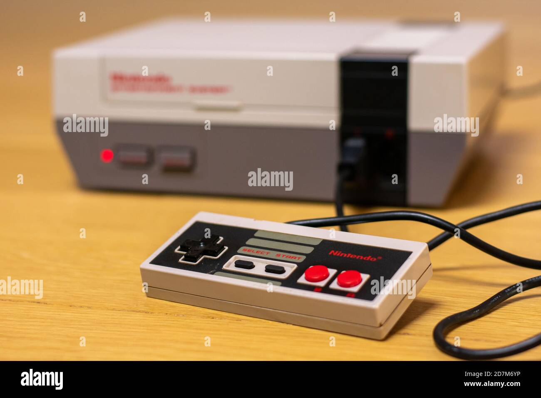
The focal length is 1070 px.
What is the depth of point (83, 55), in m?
0.635
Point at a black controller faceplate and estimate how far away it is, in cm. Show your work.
Pixel: (313, 258)
Endpoints: (159, 254), (399, 267)
Apparent span = sqrt((399 - 159)^2 + (267 - 254)^2) = 240 px
Real span: about 11.2 cm
Distance from the camera = focal length * real span / apparent span = 1070 * 11.2 / 240 = 49.9 cm
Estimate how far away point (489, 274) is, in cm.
52.7
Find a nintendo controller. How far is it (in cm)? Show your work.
Pixel: (290, 273)
Endpoints: (147, 259), (422, 286)
Apparent span = sqrt((422 - 147)^2 + (286 - 259)^2) = 276 px
Real span: about 12.7 cm
Distance from the camera = focal length * real span / apparent span = 1070 * 12.7 / 276 = 49.2 cm
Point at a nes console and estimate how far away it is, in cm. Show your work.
Pixel: (280, 106)
Endpoints: (56, 113), (494, 103)
Apparent span = sqrt((494 - 56)^2 + (113 - 103)^2) = 438 px
Real span: about 25.7 cm
Distance from the camera = focal length * real span / apparent span = 1070 * 25.7 / 438 = 62.8 cm
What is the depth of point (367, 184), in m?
0.622
